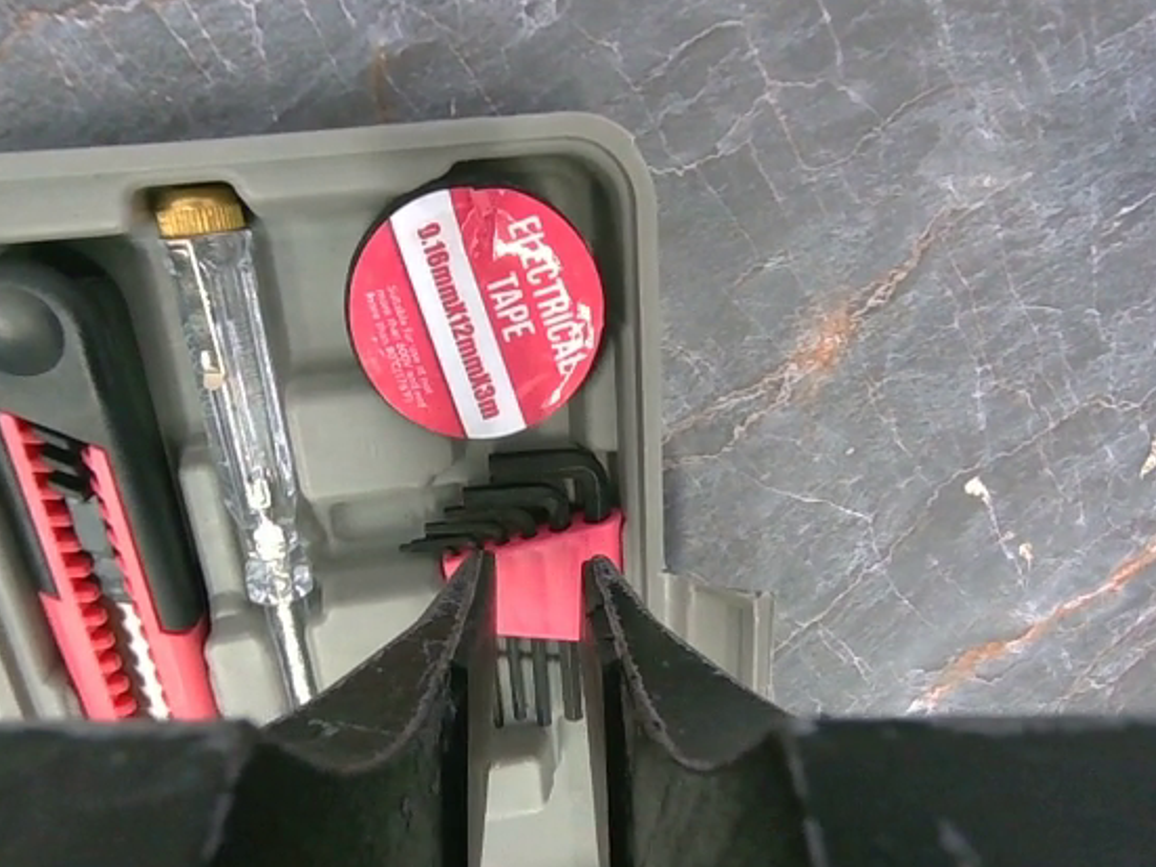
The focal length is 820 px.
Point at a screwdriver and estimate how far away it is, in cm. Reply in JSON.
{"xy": [204, 227], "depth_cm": 12.7}
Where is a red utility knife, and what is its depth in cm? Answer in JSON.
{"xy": [40, 332], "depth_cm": 12.6}
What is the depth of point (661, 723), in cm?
7.6
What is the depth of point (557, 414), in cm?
15.4
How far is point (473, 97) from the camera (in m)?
0.14
